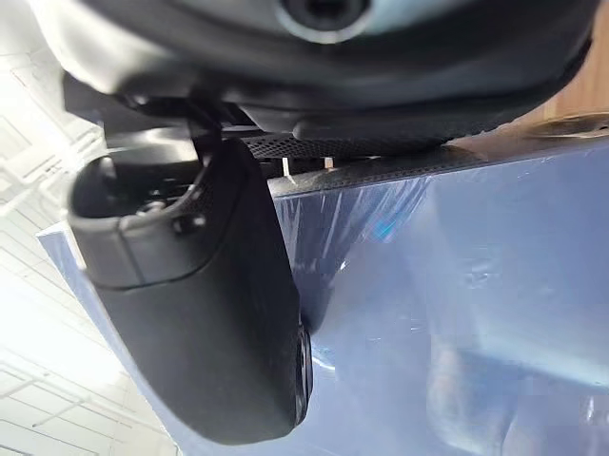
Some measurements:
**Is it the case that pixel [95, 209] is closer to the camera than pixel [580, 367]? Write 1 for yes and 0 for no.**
1

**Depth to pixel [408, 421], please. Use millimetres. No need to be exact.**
149

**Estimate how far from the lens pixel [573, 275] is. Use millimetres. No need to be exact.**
97

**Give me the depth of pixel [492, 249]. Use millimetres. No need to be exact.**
100

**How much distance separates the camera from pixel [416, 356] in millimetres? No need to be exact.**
131

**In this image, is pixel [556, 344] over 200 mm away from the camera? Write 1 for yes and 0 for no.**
0

